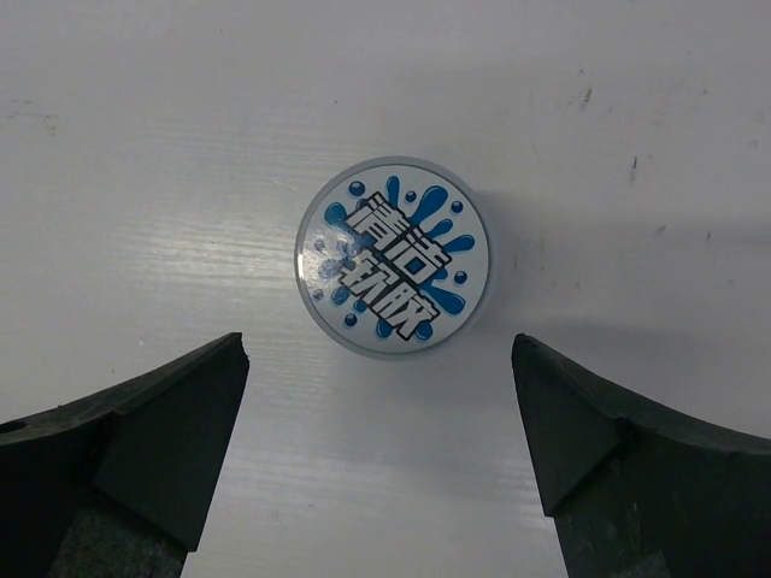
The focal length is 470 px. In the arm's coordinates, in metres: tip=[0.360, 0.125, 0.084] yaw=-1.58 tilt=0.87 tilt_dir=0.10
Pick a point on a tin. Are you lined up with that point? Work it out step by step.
Tin: pixel (393, 257)
Where the gripper would land, going straight down: (377, 346)
Offset right in the image: about 0.006 m
Offset up in the image: about 0.028 m
Image right, in the arm's axes = (cos(yaw), sin(yaw)) = (cos(-1.58), sin(-1.58)) = (-0.009, -1.000)
Image up, in the arm's axes = (-sin(yaw), cos(yaw)) = (1.000, -0.009)
Move = offset right * image right + offset up * image up = 0.006 * (-0.009, -1.000) + 0.028 * (1.000, -0.009) = (0.028, -0.006) m
New position = tip + move = (0.360, 0.125) + (0.028, -0.006) = (0.388, 0.119) m
Distance to move = sqrt(0.028^2 + (-0.006)^2) = 0.029 m
Lined up (within 0.02 m)? 0.029 >= 0.02, so no
